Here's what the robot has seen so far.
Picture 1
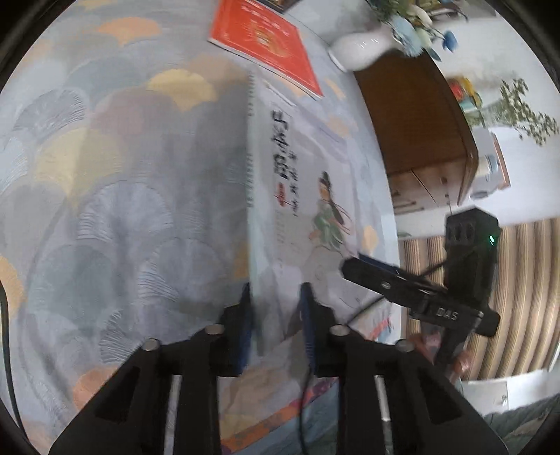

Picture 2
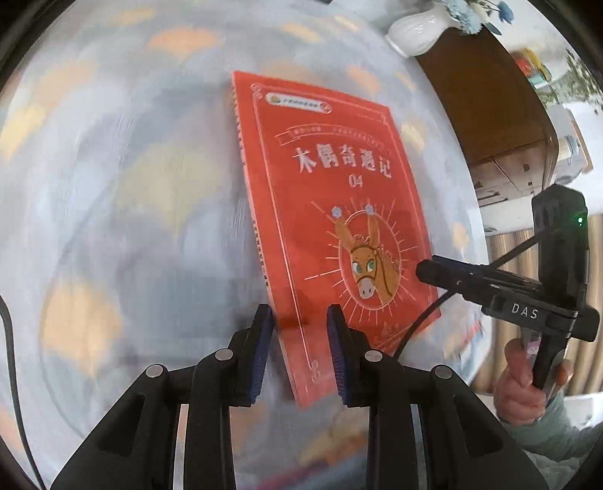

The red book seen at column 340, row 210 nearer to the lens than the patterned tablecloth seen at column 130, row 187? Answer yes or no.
no

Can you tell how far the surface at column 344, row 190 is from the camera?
Looks like 16.0 cm.

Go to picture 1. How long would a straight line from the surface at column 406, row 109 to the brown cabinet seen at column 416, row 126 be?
Around 5.2 cm.

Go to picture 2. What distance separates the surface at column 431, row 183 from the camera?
Roughly 24.2 cm.

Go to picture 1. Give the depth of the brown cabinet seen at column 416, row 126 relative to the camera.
About 37.5 cm from the camera.

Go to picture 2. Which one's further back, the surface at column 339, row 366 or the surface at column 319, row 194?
The surface at column 319, row 194 is the farther one.

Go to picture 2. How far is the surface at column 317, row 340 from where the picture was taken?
Its depth is about 13.4 cm.

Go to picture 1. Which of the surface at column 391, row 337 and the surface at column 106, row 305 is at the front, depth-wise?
It's the surface at column 106, row 305.

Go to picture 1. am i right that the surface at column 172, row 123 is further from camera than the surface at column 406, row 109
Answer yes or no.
no

